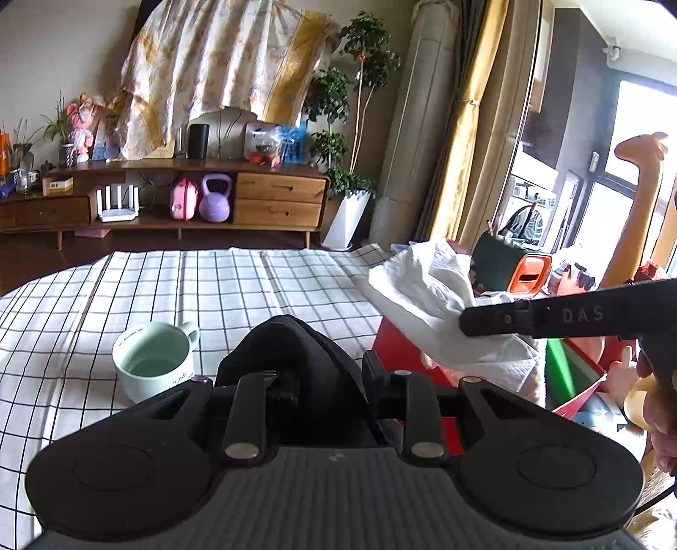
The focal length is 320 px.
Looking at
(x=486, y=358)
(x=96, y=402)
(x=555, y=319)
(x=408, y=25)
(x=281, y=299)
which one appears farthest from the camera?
(x=408, y=25)

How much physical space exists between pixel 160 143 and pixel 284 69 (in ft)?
2.75

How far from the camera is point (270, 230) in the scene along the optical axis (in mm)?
1933

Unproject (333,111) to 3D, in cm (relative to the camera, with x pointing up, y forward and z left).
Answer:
(98.6, 165.5, 1.4)

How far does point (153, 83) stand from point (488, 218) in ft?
6.99

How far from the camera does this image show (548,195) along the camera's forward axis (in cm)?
200.5

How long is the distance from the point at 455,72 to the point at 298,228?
1.36 m

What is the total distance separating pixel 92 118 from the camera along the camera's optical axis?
1.27 meters

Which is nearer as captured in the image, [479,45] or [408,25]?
[479,45]

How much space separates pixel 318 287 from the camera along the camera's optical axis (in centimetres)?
60.3

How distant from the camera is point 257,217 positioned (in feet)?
5.61

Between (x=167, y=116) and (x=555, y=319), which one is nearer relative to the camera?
(x=555, y=319)

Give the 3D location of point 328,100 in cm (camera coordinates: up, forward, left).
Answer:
(101.0, 156.8, 4.0)

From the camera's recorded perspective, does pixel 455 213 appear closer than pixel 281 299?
No

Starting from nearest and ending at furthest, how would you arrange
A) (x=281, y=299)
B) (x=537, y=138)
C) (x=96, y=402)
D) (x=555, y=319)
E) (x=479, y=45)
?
(x=555, y=319), (x=96, y=402), (x=281, y=299), (x=479, y=45), (x=537, y=138)

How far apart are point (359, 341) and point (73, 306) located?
478 mm

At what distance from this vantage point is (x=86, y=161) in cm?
135.8

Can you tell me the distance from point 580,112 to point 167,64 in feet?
9.87

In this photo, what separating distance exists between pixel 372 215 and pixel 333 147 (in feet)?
1.76

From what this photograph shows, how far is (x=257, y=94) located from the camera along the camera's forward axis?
1523mm

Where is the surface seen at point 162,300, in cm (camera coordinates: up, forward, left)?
(-3.1, 46.6, 28.5)

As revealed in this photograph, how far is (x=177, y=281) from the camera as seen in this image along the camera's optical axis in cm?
52.1

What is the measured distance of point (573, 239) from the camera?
7.987 feet
